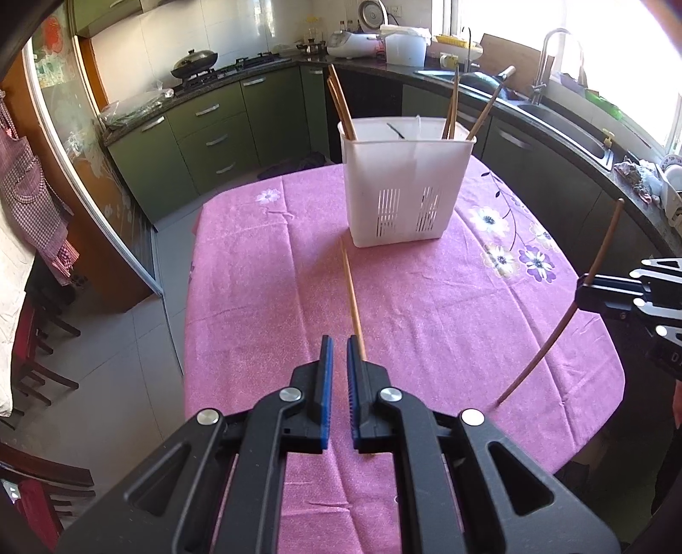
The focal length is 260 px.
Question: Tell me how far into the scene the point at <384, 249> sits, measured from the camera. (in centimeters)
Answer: Close to 34.8 centimeters.

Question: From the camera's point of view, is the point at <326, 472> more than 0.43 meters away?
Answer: no

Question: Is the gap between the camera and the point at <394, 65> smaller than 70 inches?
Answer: yes

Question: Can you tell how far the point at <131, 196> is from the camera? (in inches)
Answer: It's roughly 48.8 inches from the lens.

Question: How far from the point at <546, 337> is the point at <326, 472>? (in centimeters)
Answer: I'd say 30.4 centimeters.

